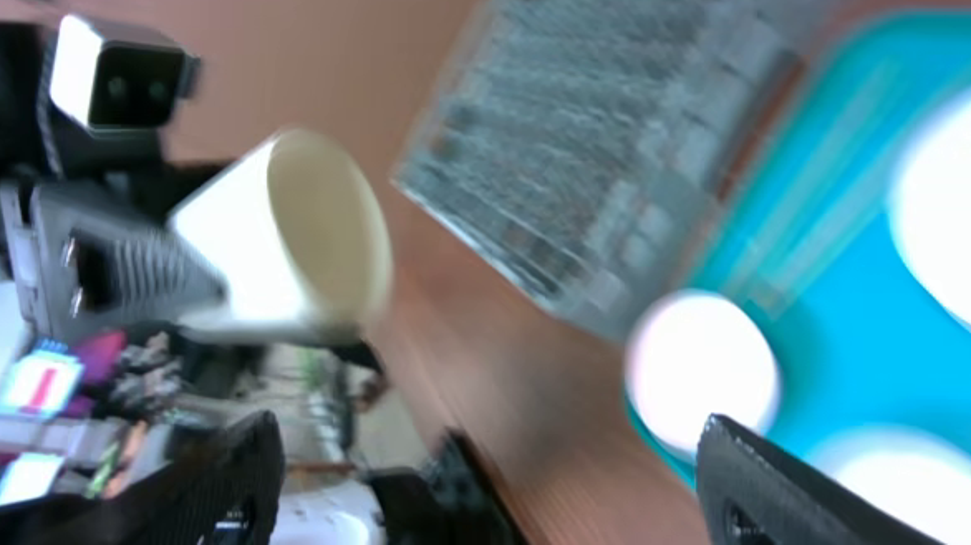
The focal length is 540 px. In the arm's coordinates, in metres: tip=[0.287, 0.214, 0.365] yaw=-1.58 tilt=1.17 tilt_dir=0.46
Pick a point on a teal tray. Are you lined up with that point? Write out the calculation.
Teal tray: at (884, 363)
Spot straight below the gripper: (952, 533)
Gap right in the image ≈ 0.000 m
Gap up in the image ≈ 0.102 m
Image right, in the arm's axes = (cos(yaw), sin(yaw)) = (cos(-1.58), sin(-1.58)) = (-0.009, -1.000)
Image up, in the arm's axes = (-sin(yaw), cos(yaw)) = (1.000, -0.009)
Move = gap right × image right + gap up × image up = 0.000 × (-0.009, -1.000) + 0.102 × (1.000, -0.009) = (0.102, -0.001) m
Goal = tip + move = (0.287, 0.214) + (0.102, -0.001) = (0.389, 0.213) m
Distance to move = √(0.102² + (-0.001)²) = 0.102 m
Lined up (within 0.02 m)? 0.102 ≥ 0.02, so no
